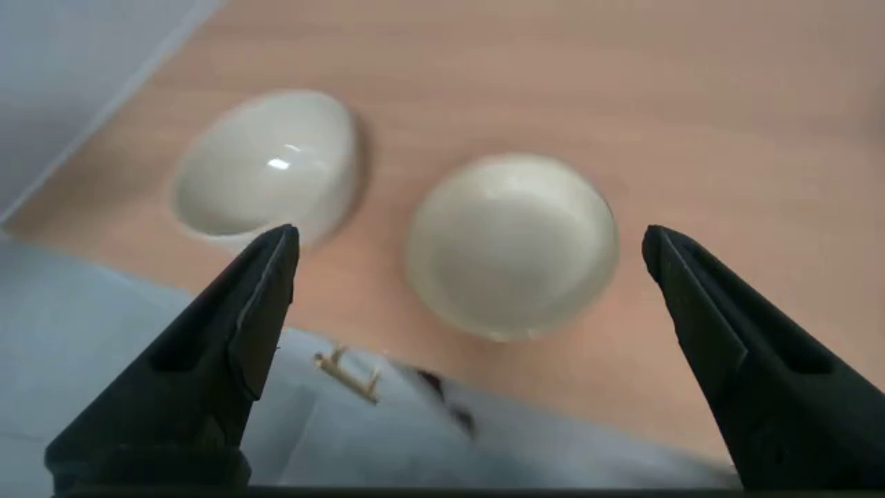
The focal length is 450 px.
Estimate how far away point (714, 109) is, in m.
0.348
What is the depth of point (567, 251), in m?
0.318
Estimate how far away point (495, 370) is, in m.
0.293
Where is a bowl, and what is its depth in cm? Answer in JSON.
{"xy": [512, 246], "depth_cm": 33.1}
